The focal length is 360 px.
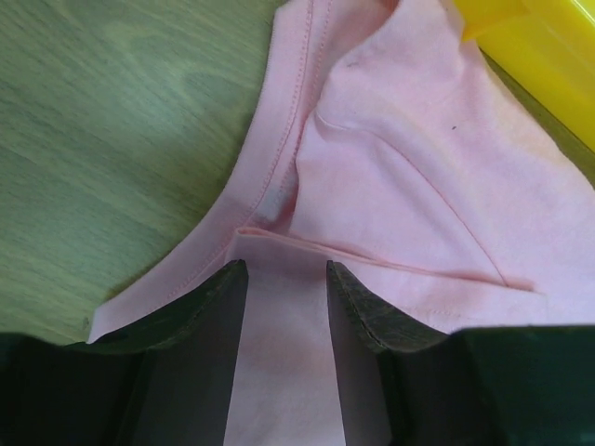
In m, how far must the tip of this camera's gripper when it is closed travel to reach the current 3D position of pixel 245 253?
0.017

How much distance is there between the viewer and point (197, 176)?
146 millimetres

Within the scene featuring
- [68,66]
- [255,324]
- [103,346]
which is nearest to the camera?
[103,346]

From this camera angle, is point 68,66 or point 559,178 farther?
point 559,178

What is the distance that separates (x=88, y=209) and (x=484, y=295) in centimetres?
18.2

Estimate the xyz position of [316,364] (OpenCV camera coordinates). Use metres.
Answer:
(0.008, 0.064, 0.170)

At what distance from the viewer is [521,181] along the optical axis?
173 mm

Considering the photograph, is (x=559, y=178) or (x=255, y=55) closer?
(x=255, y=55)

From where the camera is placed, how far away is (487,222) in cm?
17.3

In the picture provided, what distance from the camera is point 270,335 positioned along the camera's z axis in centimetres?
16.4

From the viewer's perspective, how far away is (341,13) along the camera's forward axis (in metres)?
0.140

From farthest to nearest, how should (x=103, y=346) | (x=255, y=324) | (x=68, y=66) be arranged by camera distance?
1. (x=255, y=324)
2. (x=68, y=66)
3. (x=103, y=346)

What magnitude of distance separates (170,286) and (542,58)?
0.170m

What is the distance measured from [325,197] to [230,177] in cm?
4.0

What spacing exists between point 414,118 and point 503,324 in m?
0.115

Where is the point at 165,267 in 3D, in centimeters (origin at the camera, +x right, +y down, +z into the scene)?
(-5.5, 1.6, 14.8)

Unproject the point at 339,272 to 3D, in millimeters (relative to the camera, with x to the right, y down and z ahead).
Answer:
(14, 15, 126)

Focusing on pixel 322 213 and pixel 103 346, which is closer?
pixel 103 346

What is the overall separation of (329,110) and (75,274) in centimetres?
11.9

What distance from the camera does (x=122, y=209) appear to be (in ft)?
0.466

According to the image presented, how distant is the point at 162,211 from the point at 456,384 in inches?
5.25

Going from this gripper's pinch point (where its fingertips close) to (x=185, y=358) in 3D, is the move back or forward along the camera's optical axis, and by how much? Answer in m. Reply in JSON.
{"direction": "back", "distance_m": 0.080}

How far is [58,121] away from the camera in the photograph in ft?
0.429

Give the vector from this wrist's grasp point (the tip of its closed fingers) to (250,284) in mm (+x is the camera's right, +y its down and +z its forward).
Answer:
(-15, 8, 7)

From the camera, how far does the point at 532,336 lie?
34 mm

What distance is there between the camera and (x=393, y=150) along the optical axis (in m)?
0.153

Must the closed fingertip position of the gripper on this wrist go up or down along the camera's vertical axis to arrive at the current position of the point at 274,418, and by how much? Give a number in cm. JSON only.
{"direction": "down", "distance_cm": 7.6}
